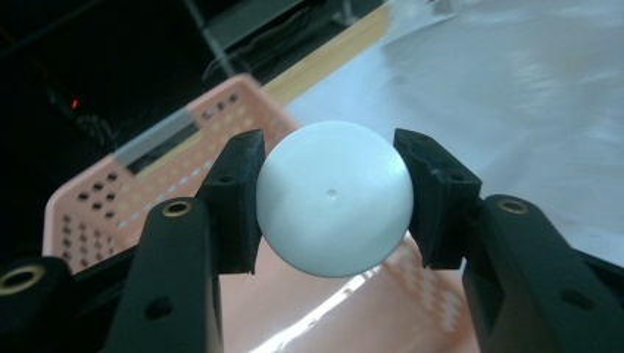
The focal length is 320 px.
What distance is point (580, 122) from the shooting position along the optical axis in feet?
0.837

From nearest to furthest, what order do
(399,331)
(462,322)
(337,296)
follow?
(462,322) < (399,331) < (337,296)

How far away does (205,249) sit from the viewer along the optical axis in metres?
0.064

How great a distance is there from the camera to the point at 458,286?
0.133 m

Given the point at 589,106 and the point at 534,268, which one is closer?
the point at 534,268

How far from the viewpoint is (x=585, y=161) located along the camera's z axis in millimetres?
235

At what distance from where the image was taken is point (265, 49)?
6.364 feet

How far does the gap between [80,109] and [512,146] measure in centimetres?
189.0

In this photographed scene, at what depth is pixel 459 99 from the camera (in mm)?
311

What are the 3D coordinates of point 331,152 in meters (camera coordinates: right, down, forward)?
(0.006, -0.008, 0.096)

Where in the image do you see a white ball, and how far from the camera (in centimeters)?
[334, 199], 9.0 centimeters

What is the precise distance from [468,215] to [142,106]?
1.968 m

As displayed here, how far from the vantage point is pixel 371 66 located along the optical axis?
0.390 m

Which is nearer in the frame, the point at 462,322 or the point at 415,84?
the point at 462,322

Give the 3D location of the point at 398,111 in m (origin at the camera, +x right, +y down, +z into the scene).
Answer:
(0.088, -0.068, 0.329)

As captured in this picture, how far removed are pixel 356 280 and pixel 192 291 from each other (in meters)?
0.195

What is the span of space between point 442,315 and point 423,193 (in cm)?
12.8

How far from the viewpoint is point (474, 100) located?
30.3cm
